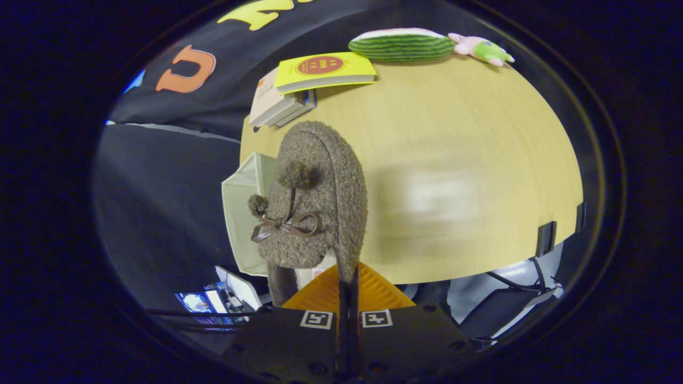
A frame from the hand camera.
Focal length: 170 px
> The pale storage box located at <240, 213> nearer to the lens than the surface at <428, 92>?
No.
> How much distance separates the camera from the desk located at <453, 176>? Give it in centimetres. No need to be exact.
28
> Estimate how far the desk located at <453, 176> lies from the pale storage box located at <240, 213> in the physical scene. Give it in centimetres. No need to be exact.
52
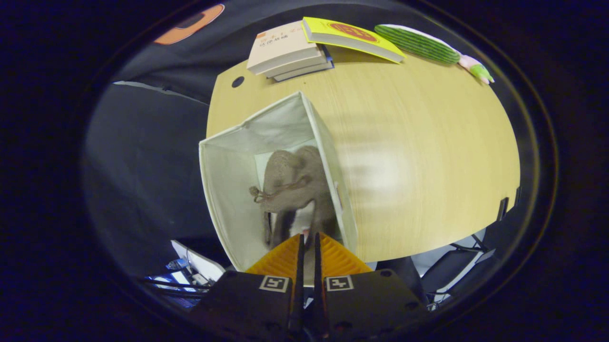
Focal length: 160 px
> The brown knitted shoe located at <290, 183> nearer to the lens than the open cream fabric storage box located at <228, 175>?
No.
> How much distance separates the camera from the wooden table located at <428, 156>? Give it in centimetres. No need to be exact.
25
> Estimate how far the wooden table located at <428, 156> lies from the surface at <418, 223> in the physical scene. Give it in centimetres. No need to be exact.
16
